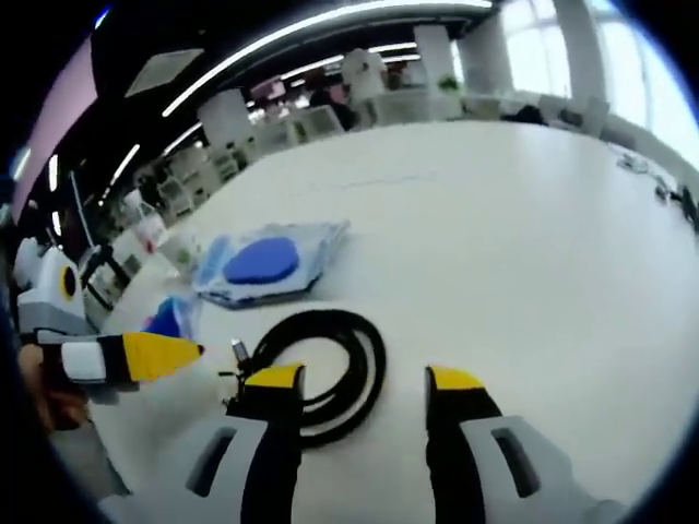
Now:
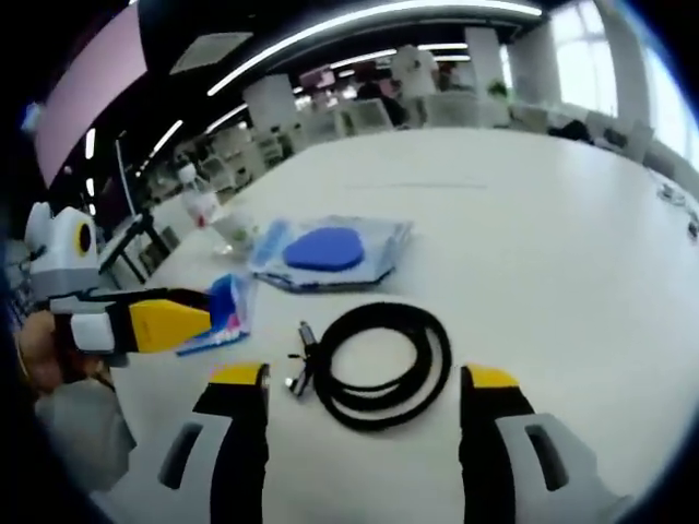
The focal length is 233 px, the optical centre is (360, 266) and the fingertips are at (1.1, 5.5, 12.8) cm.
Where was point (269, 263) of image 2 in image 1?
[211, 282]
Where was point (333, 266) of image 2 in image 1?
[268, 278]
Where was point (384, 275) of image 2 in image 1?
[314, 281]
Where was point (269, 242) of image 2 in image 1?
[211, 261]
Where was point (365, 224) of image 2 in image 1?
[300, 230]
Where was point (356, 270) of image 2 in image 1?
[290, 278]
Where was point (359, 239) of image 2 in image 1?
[294, 247]
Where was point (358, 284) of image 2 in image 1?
[290, 293]
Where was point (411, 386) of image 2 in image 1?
[347, 395]
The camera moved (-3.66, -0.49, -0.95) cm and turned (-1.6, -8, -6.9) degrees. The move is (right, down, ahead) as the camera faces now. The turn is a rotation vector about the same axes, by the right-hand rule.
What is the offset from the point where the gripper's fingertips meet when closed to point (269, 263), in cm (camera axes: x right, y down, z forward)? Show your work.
Match in image 1: (211, 282)
Lens distortion: too large to triangulate
Depth ≈ 29.7 cm
Right of the camera ≈ -12.3 cm
Down from the camera ≈ -0.4 cm
From the fingertips = (right, down, depth) − fingertips = (-12.3, -0.4, 29.7) − (1.1, 5.5, 12.8) = (-13.4, -5.9, 16.9) cm
Between the fingers? no
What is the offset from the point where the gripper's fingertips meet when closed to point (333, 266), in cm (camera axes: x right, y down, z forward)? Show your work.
Match in image 1: (268, 278)
Lens distortion: too large to triangulate
Depth ≈ 25.7 cm
Right of the camera = (x − centre x) × depth / focal length = (333 − 360) × 25.7 / 233 = -3.0 cm
Down from the camera = (y − centre y) × depth / focal length = (266 − 266) × 25.7 / 233 = 0.0 cm
From the fingertips = (right, down, depth) − fingertips = (-3.0, 0.0, 25.7) − (1.1, 5.5, 12.8) = (-4.1, -5.5, 12.9) cm
Between the fingers? no
